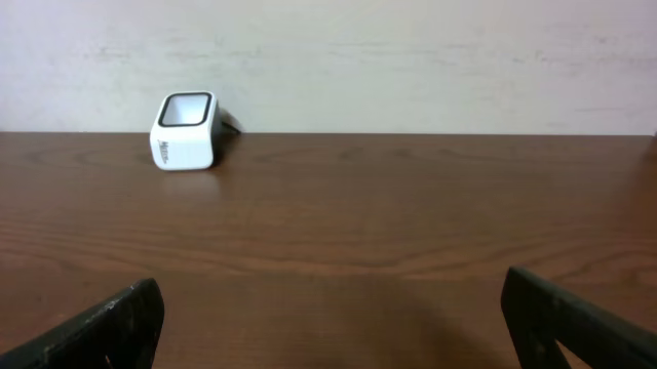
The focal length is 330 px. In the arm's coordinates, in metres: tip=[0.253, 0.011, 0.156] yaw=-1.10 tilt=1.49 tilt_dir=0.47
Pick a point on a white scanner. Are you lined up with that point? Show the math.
White scanner: at (185, 130)
Where the gripper would land if lowered vertically: below the picture
Gap right in the picture ≈ -0.199 m
Gap up in the picture ≈ 0.375 m
Picture right, in the arm's axes = (cos(yaw), sin(yaw)) = (cos(-1.10), sin(-1.10)) = (0.454, -0.891)
Picture up, in the arm's axes = (-sin(yaw), cos(yaw)) = (0.891, 0.454)
Move = gap right · picture right + gap up · picture up = -0.199 · (0.454, -0.891) + 0.375 · (0.891, 0.454) = (0.244, 0.348) m
New position = tip + move = (0.253, 0.011) + (0.244, 0.348) = (0.497, 0.359) m
Length of the move = √(0.244² + 0.348²) = 0.425 m
Lined up (within 0.02 m)? 0.425 ≥ 0.02, so no
